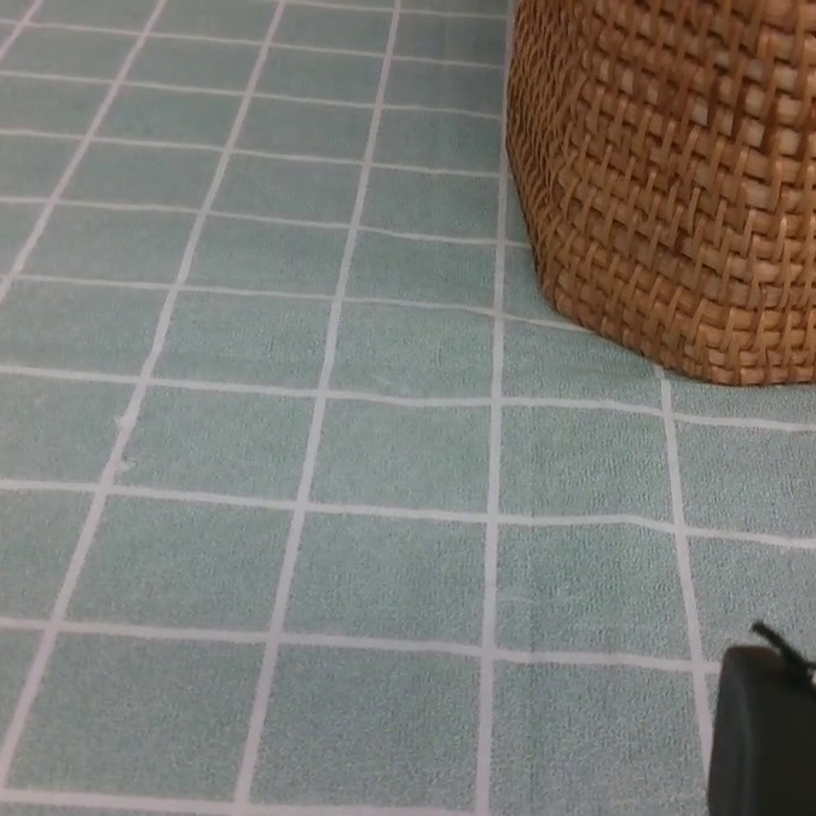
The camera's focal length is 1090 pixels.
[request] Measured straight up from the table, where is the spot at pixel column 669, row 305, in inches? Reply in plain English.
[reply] Its height is 0.9 in.
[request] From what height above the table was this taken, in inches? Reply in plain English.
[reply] The camera is at 8.1 in.
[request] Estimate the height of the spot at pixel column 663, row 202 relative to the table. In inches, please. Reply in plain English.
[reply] It's 2.0 in up.
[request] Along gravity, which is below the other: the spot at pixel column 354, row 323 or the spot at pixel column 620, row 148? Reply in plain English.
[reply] The spot at pixel column 354, row 323 is lower.
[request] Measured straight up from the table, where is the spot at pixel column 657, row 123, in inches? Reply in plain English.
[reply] Its height is 2.7 in.
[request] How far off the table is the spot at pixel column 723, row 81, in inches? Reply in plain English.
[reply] Its height is 3.4 in.
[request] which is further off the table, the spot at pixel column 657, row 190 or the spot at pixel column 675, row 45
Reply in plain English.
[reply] It's the spot at pixel column 675, row 45.
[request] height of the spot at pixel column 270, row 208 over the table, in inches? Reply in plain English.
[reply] It's 0.0 in up.
